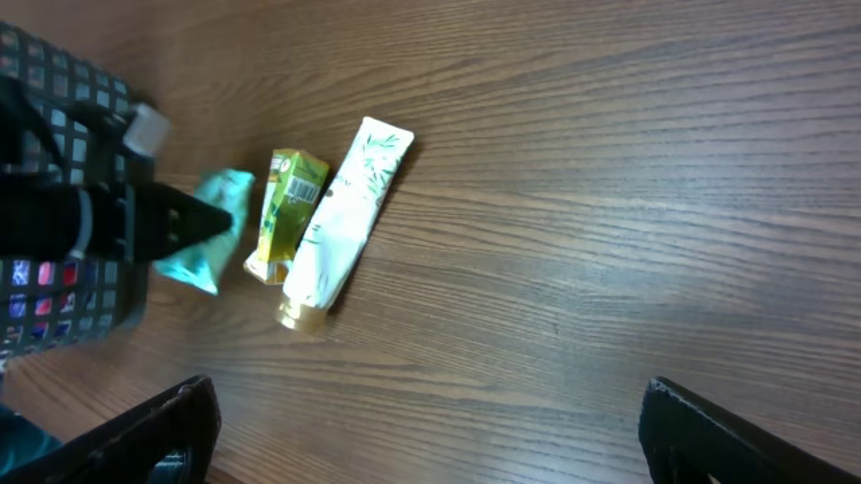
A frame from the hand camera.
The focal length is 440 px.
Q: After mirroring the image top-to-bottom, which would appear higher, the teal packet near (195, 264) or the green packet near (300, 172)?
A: the teal packet
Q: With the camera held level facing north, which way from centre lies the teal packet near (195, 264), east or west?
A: west
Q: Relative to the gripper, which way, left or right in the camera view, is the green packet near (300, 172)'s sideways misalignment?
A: left
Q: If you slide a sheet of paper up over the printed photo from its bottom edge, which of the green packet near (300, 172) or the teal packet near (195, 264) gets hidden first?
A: the teal packet
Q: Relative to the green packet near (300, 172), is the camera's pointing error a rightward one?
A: yes
